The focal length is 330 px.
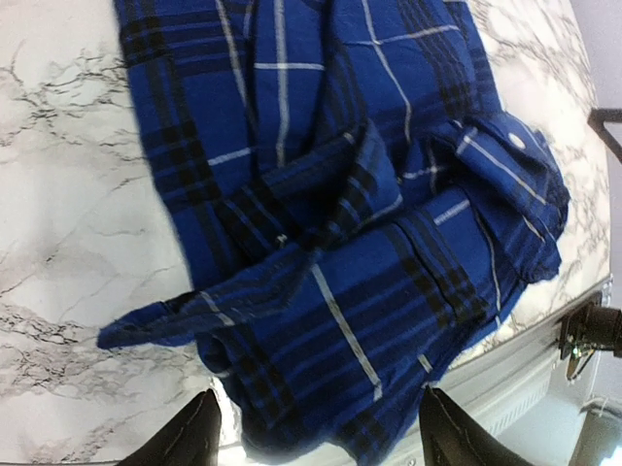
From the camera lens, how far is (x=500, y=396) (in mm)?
286

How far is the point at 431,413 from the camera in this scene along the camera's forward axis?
82 mm

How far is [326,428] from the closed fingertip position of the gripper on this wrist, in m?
0.04

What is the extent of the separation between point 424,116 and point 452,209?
6.3 centimetres

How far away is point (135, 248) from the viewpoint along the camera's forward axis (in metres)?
0.14

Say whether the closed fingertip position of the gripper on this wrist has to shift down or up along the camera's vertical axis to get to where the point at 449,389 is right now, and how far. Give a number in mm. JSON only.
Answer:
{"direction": "down", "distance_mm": 74}

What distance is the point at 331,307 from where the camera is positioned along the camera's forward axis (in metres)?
0.14

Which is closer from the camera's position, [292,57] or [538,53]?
[292,57]

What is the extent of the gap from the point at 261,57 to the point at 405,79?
3.48 inches

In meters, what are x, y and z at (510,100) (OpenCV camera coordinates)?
(0.196, -0.141, 0.272)

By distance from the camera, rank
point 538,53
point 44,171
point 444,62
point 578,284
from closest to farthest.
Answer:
1. point 44,171
2. point 444,62
3. point 538,53
4. point 578,284

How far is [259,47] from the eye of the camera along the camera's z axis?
0.14m

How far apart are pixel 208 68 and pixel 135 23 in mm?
45

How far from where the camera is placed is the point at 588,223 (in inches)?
15.13

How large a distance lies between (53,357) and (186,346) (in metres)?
0.07

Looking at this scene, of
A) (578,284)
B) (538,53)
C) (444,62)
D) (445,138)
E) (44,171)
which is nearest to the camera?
(44,171)

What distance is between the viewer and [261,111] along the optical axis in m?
0.14

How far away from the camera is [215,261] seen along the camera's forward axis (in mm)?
145

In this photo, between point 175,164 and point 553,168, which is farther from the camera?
point 553,168

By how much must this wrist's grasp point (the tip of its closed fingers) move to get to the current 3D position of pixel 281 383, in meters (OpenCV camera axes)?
(-0.015, 0.004, 0.027)

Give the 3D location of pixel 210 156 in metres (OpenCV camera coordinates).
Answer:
(-0.049, -0.038, 0.144)

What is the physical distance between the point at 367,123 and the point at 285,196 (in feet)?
0.16

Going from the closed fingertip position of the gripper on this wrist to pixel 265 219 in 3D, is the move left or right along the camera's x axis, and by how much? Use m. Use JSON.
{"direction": "left", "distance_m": 0.024}

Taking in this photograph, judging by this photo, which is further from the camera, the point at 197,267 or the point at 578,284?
the point at 578,284

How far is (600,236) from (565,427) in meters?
0.37

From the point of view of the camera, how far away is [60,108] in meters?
0.12

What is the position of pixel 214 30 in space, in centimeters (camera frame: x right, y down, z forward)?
(-5.2, -10.7, 13.8)
